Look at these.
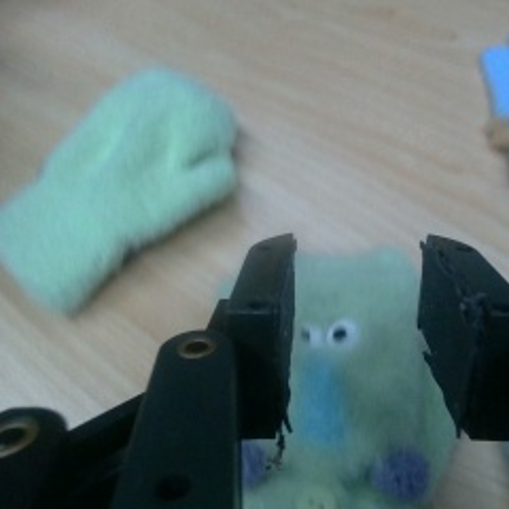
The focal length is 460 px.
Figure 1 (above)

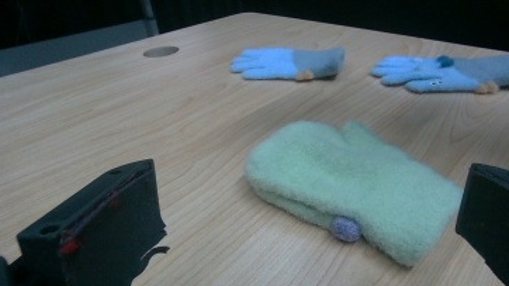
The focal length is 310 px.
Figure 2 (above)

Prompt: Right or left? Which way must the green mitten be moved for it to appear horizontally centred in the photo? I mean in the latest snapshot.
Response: left

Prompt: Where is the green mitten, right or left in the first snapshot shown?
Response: left

